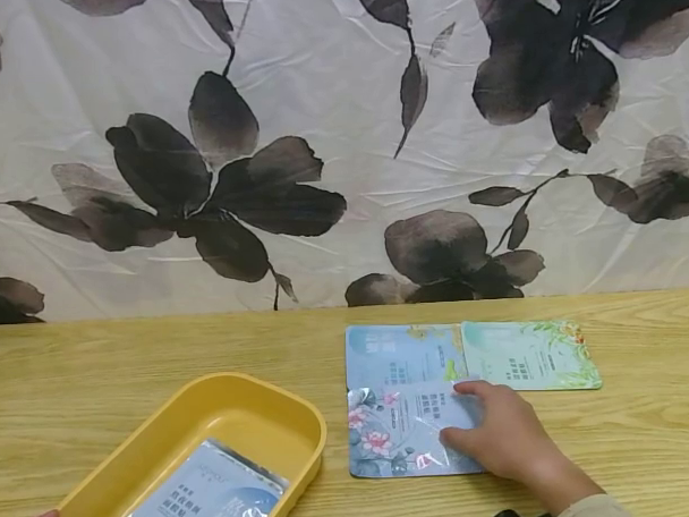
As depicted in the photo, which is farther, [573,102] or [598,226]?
[598,226]

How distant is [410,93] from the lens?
1.775 feet

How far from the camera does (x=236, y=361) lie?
650mm

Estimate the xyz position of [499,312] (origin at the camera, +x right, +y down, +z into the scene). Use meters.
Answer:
(0.203, 0.079, 0.705)

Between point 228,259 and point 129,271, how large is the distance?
4.70 inches

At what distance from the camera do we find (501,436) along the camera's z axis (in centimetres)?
46.6

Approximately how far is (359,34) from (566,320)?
447 mm

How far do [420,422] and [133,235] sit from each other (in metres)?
0.390

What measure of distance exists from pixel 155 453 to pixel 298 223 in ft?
0.992

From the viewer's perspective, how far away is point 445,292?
71.4 centimetres

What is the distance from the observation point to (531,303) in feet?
2.355

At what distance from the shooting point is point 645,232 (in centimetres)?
66.7

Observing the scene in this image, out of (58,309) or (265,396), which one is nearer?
(265,396)

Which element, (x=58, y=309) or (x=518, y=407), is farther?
(x=58, y=309)

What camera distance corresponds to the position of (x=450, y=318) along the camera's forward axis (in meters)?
0.698

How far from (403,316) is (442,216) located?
0.158 m

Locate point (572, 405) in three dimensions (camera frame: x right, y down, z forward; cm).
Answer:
(25.1, 17.9, 58.1)

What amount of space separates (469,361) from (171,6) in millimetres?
489

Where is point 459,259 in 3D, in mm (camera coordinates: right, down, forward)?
(144, 2, 678)

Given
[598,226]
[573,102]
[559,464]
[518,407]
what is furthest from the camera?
[598,226]

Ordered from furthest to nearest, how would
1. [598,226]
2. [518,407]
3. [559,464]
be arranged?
[598,226] → [518,407] → [559,464]

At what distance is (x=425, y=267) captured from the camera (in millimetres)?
687

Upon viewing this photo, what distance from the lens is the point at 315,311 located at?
2.375 feet
